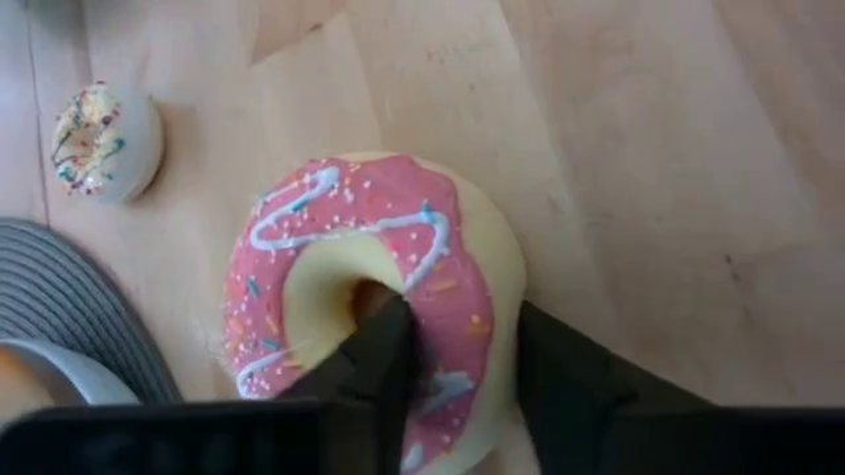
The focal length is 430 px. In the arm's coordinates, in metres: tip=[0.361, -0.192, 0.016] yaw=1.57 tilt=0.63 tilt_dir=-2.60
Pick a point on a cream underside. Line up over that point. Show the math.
Cream underside: pixel (338, 263)
Going straight down, the gripper lands at: (465, 318)
Offset right in the picture ≈ -0.026 m
Offset up in the picture ≈ 0.013 m
Picture right, in the arm's axes = (cos(yaw), sin(yaw)) = (cos(1.57), sin(1.57)) = (0.001, 1.000)
Picture up, in the arm's axes = (-sin(yaw), cos(yaw)) = (-1.000, 0.001)
Move = offset right * picture right + offset up * picture up = -0.026 * (0.001, 1.000) + 0.013 * (-1.000, 0.001) = (-0.013, -0.026) m
New position = tip + move = (0.361, -0.192) + (-0.013, -0.026) = (0.348, -0.218) m
Distance to move = sqrt((-0.013)^2 + (-0.026)^2) = 0.029 m
Lined up before moving (within 0.02 m)? 0.029 >= 0.02, so no
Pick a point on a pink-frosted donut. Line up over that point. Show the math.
Pink-frosted donut: pixel (374, 217)
Going straight down, the gripper lands at: (465, 318)
Offset right in the picture ≈ -0.014 m
Offset up in the picture ≈ 0.022 m
Picture right, in the arm's axes = (cos(yaw), sin(yaw)) = (cos(1.57), sin(1.57)) = (0.001, 1.000)
Picture up, in the arm's axes = (-sin(yaw), cos(yaw)) = (-1.000, 0.001)
Move = offset right * picture right + offset up * picture up = -0.014 * (0.001, 1.000) + 0.022 * (-1.000, 0.001) = (-0.022, -0.014) m
New position = tip + move = (0.361, -0.192) + (-0.022, -0.014) = (0.339, -0.206) m
Distance to move = sqrt((-0.022)^2 + (-0.014)^2) = 0.026 m
Lined up before moving (within 0.02 m)? 0.026 >= 0.02, so no
